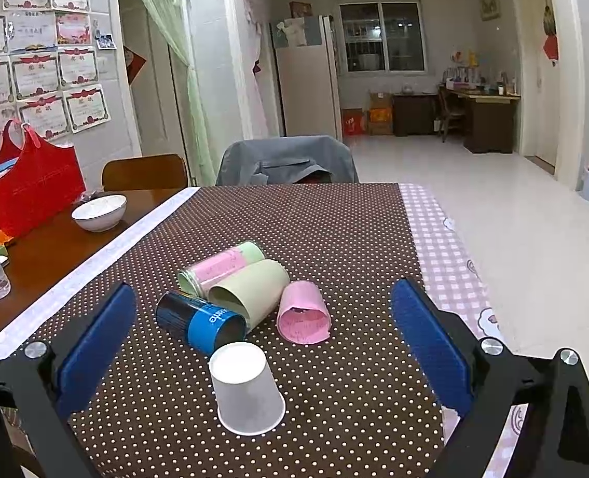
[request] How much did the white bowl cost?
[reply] Can't tell from the photo.
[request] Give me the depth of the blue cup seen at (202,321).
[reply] 14.6 in
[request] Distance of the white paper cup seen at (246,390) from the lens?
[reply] 10.5 in
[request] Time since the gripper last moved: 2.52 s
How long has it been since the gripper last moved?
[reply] It has been 2.52 s since the gripper last moved.
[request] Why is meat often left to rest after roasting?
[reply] Resting lets the juices settle back into the meat so fewer run out when it is cut.
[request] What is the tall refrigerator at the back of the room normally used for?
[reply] Keeping food cold.
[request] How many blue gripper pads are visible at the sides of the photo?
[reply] Two.
